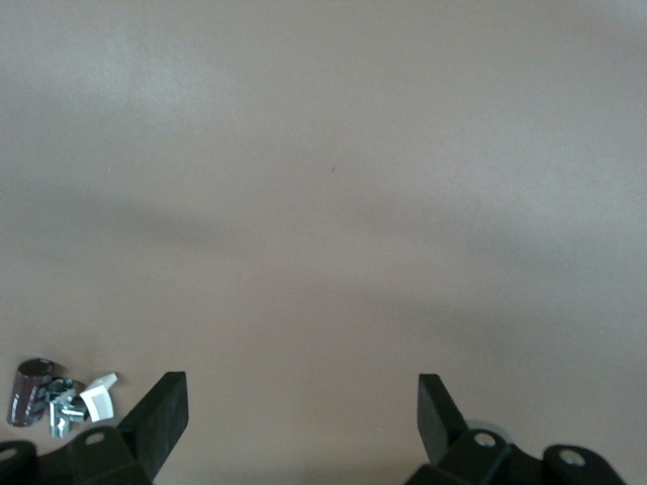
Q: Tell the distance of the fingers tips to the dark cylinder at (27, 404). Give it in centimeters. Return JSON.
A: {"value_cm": 37}
